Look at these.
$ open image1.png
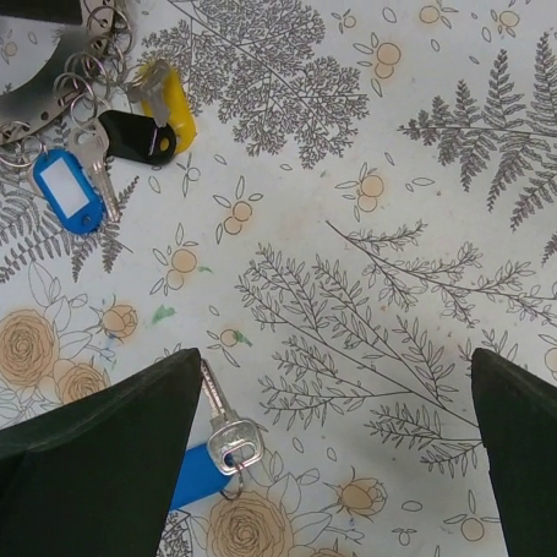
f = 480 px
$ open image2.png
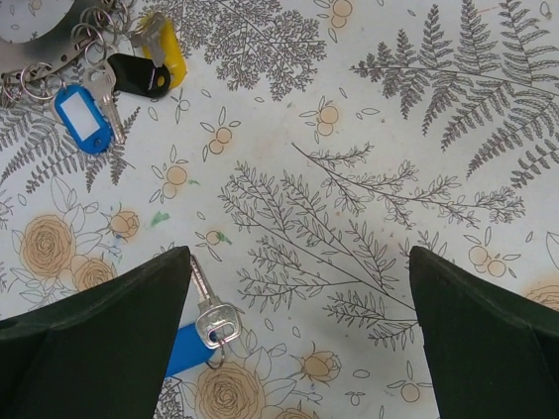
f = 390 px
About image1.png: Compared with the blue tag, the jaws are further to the right in the image.
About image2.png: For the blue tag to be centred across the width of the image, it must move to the right.
